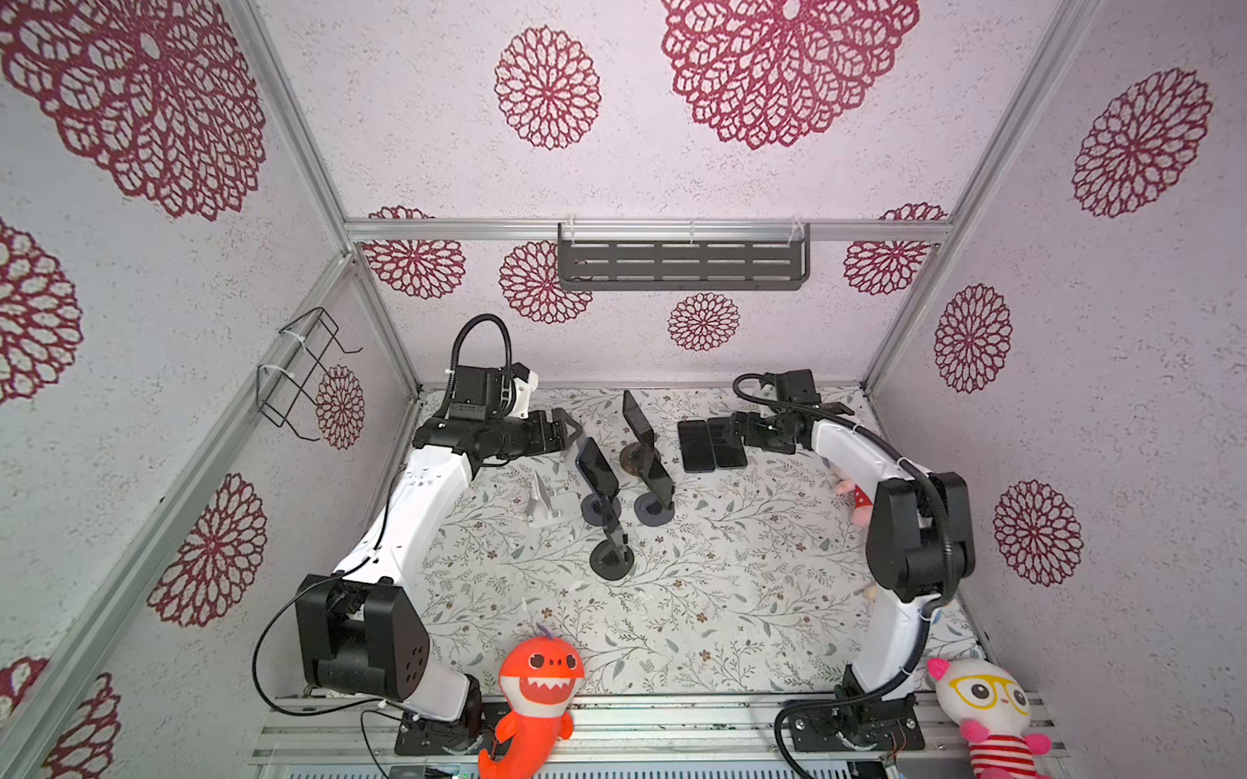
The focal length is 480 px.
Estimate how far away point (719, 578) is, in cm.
91.9
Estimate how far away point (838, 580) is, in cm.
91.9
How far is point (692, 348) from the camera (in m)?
1.211
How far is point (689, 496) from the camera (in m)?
1.037
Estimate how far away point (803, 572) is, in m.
0.925
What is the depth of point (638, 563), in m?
0.932
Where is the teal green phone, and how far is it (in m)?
(697, 452), 1.100 m
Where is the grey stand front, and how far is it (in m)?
(610, 559), 0.903 m
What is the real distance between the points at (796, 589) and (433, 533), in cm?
68.0
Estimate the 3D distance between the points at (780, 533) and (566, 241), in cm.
72.4
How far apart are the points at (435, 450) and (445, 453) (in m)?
0.014
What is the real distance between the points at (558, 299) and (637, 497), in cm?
47.9
